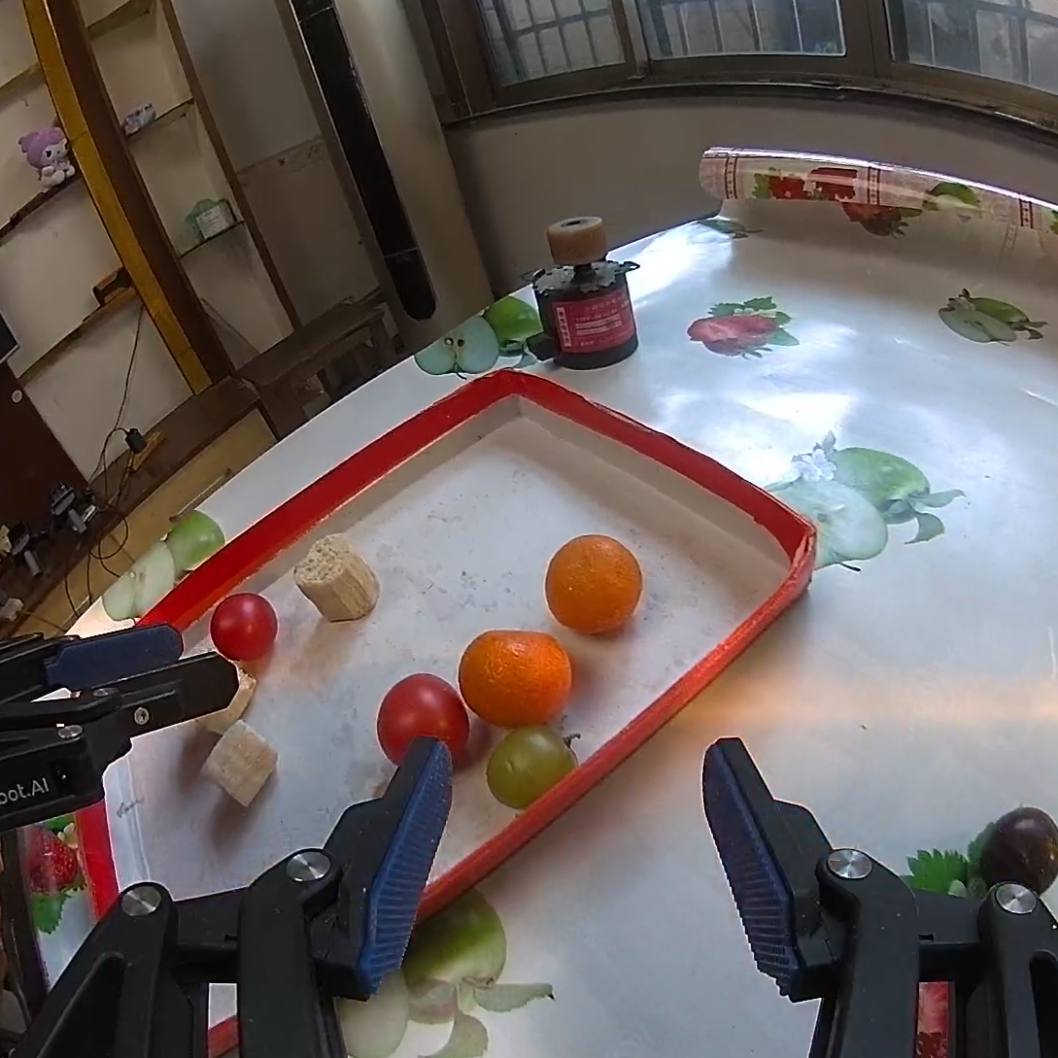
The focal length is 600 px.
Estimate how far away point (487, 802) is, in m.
0.188
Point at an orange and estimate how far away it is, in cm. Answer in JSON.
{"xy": [593, 573], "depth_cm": 20.2}
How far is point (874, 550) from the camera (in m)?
0.220
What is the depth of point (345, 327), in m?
1.366
